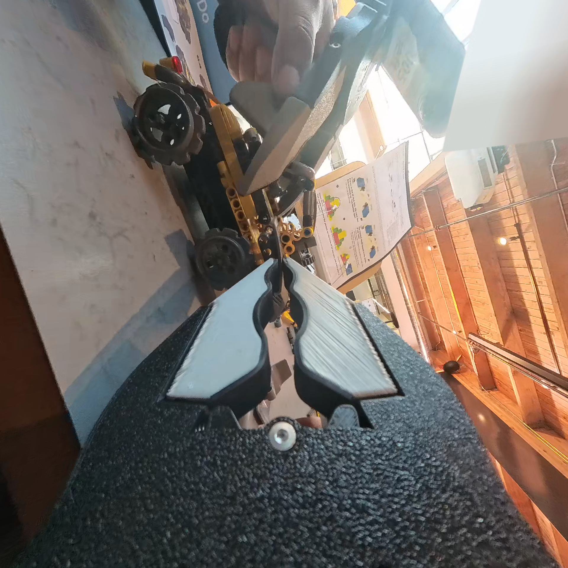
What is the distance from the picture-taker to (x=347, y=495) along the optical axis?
0.142ft

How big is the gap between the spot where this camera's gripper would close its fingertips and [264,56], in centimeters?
14.7

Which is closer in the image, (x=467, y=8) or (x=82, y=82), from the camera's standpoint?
(x=82, y=82)

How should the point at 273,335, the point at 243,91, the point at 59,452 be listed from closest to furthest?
the point at 59,452
the point at 243,91
the point at 273,335

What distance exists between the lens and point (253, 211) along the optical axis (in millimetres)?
152

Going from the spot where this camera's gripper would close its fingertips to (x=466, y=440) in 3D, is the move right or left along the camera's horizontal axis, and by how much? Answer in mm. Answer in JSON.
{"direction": "right", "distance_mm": 42}

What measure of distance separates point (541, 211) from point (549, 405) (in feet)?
10.876

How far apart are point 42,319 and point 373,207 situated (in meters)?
0.715

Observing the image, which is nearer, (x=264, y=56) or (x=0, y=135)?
(x=0, y=135)

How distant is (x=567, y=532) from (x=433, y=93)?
203.23 inches

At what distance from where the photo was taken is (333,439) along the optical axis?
2.02 inches

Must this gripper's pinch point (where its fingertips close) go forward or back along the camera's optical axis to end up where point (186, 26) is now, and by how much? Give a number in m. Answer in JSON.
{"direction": "forward", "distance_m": 0.105}

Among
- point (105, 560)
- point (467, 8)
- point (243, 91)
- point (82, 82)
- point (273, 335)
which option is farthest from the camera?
point (467, 8)

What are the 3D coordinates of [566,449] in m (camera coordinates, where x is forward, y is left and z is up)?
(3.656, -4.332, -2.539)

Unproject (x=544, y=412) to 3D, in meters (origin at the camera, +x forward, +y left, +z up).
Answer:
(4.105, -4.487, -2.219)

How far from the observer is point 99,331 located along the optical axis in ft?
0.265

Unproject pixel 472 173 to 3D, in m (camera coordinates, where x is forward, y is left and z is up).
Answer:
(2.685, -2.128, 1.248)

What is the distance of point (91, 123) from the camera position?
10.5 centimetres

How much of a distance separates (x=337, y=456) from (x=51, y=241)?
10.0cm

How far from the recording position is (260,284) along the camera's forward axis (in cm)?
10.9

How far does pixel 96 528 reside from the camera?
0.129 ft

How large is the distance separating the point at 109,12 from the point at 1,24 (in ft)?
0.329

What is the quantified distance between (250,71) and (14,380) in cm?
22.0

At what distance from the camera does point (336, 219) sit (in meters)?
0.619

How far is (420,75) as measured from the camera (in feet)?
0.552

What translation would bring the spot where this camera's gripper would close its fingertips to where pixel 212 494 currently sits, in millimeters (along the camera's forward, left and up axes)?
(-109, 13, -52)
